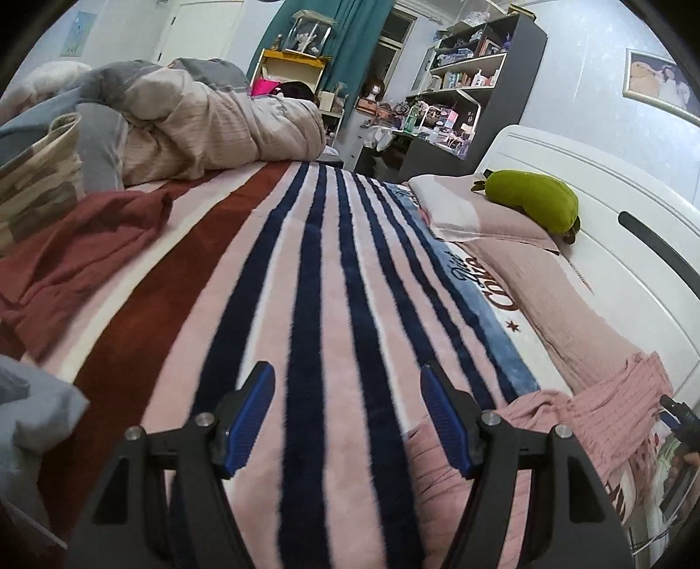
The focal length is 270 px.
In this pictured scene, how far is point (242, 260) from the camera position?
0.332 metres

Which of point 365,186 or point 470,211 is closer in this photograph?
point 470,211

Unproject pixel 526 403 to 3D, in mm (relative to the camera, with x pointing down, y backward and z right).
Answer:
(121, -233, 198)

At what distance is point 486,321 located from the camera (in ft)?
1.398

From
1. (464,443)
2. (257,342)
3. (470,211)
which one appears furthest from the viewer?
(470,211)

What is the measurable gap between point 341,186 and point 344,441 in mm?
825

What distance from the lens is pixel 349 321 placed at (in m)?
0.307

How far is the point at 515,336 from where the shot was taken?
41.5 centimetres

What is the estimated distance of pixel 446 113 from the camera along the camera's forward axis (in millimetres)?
1636

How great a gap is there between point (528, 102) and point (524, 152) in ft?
1.723

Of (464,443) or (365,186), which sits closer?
(464,443)

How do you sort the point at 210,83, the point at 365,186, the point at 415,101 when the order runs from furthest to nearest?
1. the point at 415,101
2. the point at 365,186
3. the point at 210,83

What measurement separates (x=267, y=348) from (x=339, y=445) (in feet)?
0.354

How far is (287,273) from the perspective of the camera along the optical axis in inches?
13.59

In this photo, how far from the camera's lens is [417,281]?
1.501 ft

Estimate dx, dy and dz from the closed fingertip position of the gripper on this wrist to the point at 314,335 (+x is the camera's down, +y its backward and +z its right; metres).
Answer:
(0.006, -0.140, -0.033)

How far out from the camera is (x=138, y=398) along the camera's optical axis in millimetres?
142

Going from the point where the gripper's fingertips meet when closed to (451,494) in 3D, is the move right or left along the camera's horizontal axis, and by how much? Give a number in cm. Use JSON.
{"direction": "right", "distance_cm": 6.6}

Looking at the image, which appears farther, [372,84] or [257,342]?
[372,84]

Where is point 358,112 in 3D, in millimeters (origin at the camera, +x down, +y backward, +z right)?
(-1905, -2332, 111)

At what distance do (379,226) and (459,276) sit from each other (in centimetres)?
22.2

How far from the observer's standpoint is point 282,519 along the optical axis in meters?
0.121

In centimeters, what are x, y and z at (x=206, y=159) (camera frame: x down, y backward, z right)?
(-31.3, -49.8, -32.5)

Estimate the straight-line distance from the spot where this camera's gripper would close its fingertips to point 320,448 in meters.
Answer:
0.091

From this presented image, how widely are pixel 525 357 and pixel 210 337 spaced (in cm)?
45.4

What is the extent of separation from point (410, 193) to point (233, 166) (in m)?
0.757

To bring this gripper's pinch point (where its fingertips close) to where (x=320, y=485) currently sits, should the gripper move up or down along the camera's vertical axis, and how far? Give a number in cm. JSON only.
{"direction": "down", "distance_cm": 9.5}
